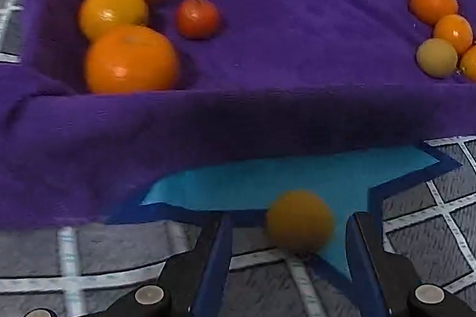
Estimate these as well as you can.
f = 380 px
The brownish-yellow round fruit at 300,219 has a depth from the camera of 14 cm.
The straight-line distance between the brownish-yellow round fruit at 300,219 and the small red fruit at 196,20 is 12 cm.
